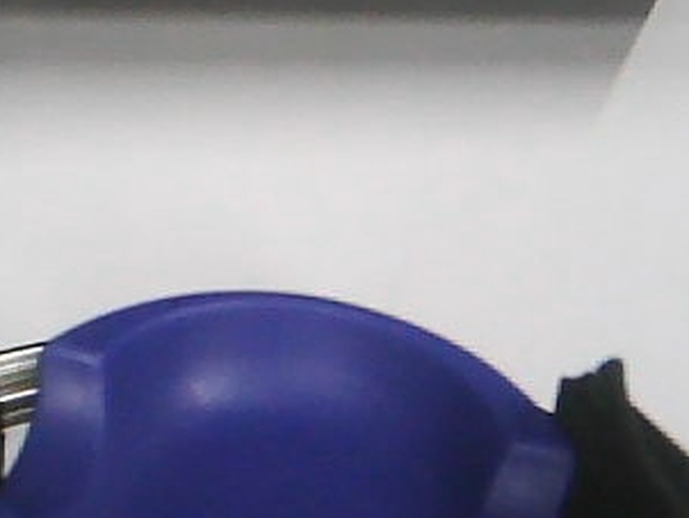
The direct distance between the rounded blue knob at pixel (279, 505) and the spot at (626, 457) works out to 1.5 inches.
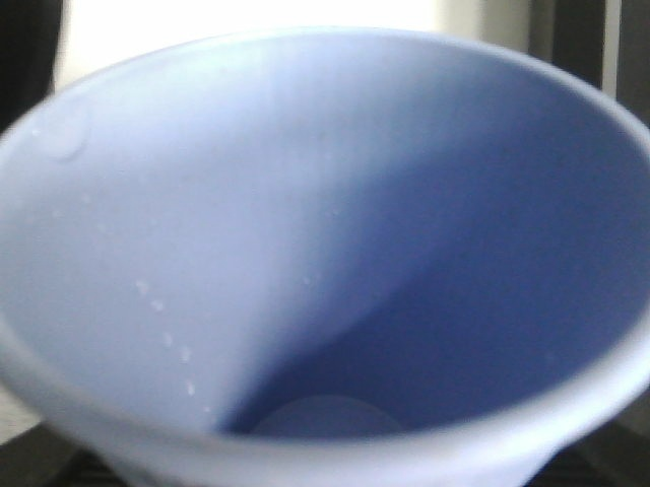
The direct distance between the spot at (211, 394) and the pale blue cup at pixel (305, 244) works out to 1.6 inches.
